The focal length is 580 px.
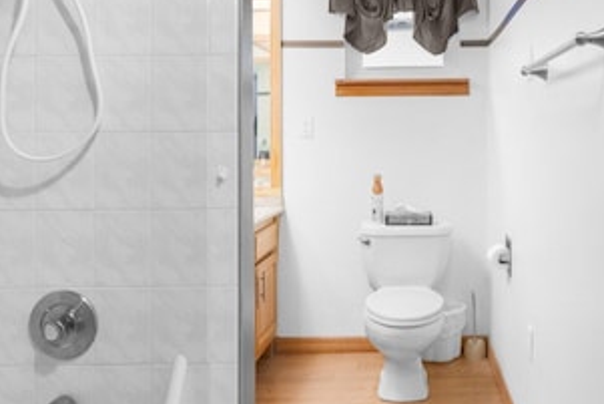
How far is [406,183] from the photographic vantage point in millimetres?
3224

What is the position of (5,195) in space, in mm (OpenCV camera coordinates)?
(-743, -28, 1692)

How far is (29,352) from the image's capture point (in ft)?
5.65

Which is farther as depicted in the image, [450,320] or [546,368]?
[450,320]

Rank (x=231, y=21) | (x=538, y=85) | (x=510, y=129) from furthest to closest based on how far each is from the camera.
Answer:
(x=510, y=129) > (x=538, y=85) > (x=231, y=21)

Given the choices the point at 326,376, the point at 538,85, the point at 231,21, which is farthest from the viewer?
the point at 326,376

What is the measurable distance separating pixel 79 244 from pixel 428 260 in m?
1.76

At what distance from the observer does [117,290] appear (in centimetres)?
166

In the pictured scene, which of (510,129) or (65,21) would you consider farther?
(510,129)

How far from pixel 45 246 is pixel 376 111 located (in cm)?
196

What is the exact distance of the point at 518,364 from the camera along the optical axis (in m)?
2.31

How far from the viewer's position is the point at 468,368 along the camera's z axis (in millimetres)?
2997

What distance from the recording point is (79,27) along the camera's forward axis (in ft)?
5.27

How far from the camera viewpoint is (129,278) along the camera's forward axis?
65.1 inches

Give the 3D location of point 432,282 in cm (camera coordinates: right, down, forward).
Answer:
(69, 41, 297)

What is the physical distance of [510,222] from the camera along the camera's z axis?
253 cm

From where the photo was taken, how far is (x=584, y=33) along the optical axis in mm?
1221

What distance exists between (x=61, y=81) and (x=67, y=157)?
200mm

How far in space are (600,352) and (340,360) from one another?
6.92 feet

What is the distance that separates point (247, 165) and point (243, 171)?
0.03 metres

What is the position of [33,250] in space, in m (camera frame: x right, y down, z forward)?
(-0.67, 0.11, 1.69)

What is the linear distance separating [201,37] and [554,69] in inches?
39.8

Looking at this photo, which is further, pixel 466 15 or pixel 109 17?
pixel 466 15
